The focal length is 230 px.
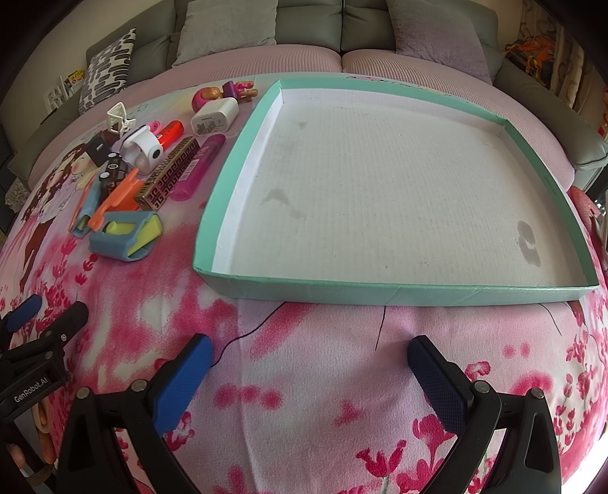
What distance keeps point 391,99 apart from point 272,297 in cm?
24.5

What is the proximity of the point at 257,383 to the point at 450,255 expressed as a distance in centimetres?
12.7

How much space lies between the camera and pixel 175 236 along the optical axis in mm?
136

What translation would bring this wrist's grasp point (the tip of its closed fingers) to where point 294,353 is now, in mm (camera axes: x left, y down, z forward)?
(7, 3, -26)

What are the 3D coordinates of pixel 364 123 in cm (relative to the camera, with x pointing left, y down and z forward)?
(-5.3, -13.8, 18.7)

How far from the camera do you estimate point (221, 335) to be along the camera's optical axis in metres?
0.11

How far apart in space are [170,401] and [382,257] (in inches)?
4.78

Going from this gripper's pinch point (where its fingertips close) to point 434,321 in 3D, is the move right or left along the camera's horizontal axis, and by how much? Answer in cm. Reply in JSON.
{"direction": "right", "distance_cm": 6.5}

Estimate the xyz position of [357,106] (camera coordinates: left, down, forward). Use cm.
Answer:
(-5.3, -17.7, 20.7)

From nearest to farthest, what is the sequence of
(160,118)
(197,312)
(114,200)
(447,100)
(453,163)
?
(197,312), (114,200), (453,163), (447,100), (160,118)

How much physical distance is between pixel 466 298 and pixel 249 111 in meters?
0.27

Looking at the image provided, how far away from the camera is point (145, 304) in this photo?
113mm

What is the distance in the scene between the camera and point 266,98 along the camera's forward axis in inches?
6.85

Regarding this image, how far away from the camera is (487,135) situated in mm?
191

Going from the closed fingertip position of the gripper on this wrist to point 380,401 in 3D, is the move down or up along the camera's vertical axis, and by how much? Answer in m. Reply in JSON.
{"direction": "down", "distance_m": 0.025}

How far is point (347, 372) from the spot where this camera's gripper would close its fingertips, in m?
0.04

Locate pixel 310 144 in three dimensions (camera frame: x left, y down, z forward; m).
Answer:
(-0.002, -0.100, 0.171)

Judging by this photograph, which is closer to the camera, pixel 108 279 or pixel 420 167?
pixel 108 279

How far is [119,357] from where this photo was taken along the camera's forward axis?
0.10 meters

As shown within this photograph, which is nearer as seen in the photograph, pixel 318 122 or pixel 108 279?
pixel 108 279

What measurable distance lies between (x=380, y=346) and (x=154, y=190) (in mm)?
185

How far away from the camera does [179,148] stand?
0.538 ft

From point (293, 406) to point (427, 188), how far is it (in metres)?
0.16

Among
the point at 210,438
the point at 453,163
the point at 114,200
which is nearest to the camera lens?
the point at 210,438

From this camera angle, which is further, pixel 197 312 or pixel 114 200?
pixel 114 200

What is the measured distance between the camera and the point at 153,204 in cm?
14.6

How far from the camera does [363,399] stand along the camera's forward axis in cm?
9.2
